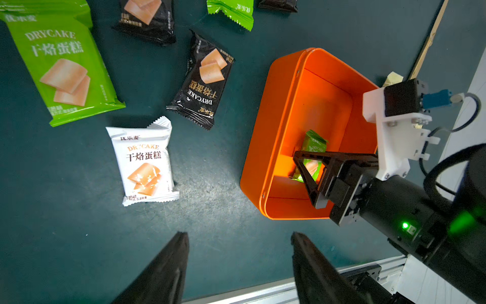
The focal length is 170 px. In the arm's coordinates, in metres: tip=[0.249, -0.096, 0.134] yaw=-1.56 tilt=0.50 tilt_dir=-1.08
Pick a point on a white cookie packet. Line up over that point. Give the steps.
White cookie packet: at (139, 145)
Where the gripper would land: (196, 169)
Gap right in the image ≈ -0.053 m
Gap up in the image ≈ 0.038 m
Image right, in the arm's axes = (cos(yaw), sin(yaw)) = (cos(-1.56), sin(-1.56)) = (0.011, -1.000)
Image up, in the arm's axes = (-sin(yaw), cos(yaw)) = (1.000, 0.011)
Move = gap right × image right + gap up × image up = -0.053 × (0.011, -1.000) + 0.038 × (1.000, 0.011) = (0.037, 0.053) m
New position = tip + move = (0.249, -0.096) + (0.037, 0.053) = (0.286, -0.043) m
Length of the move = √(0.037² + 0.053²) = 0.065 m
Already lined up (within 0.02 m)? 0.065 ≥ 0.02, so no
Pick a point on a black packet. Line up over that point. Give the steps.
Black packet: at (195, 102)
Where the gripper would land: (196, 169)
Gap right in the image ≈ 0.001 m
Gap up in the image ≈ 0.073 m
Image right, in the arm's axes = (cos(yaw), sin(yaw)) = (cos(-1.56), sin(-1.56)) = (0.011, -1.000)
Image up, in the arm's axes = (-sin(yaw), cos(yaw)) = (1.000, 0.011)
Move = gap right × image right + gap up × image up = 0.001 × (0.011, -1.000) + 0.073 × (1.000, 0.011) = (0.073, 0.000) m
New position = tip + move = (0.249, -0.096) + (0.073, 0.000) = (0.322, -0.096) m
Length of the move = √(0.073² + 0.000²) = 0.073 m
Already lined up (within 0.02 m)? 0.073 ≥ 0.02, so no
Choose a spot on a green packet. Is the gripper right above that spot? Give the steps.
Green packet: at (49, 25)
Where the gripper would land: (196, 169)
Gap right in the image ≈ -0.098 m
Gap up in the image ≈ 0.123 m
Image right, in the arm's axes = (cos(yaw), sin(yaw)) = (cos(-1.56), sin(-1.56)) = (0.011, -1.000)
Image up, in the arm's axes = (-sin(yaw), cos(yaw)) = (1.000, 0.011)
Move = gap right × image right + gap up × image up = -0.098 × (0.011, -1.000) + 0.123 × (1.000, 0.011) = (0.122, 0.099) m
New position = tip + move = (0.249, -0.096) + (0.122, 0.099) = (0.371, 0.003) m
Length of the move = √(0.122² + 0.099²) = 0.157 m
Lined up (within 0.02 m)? 0.157 ≥ 0.02, so no
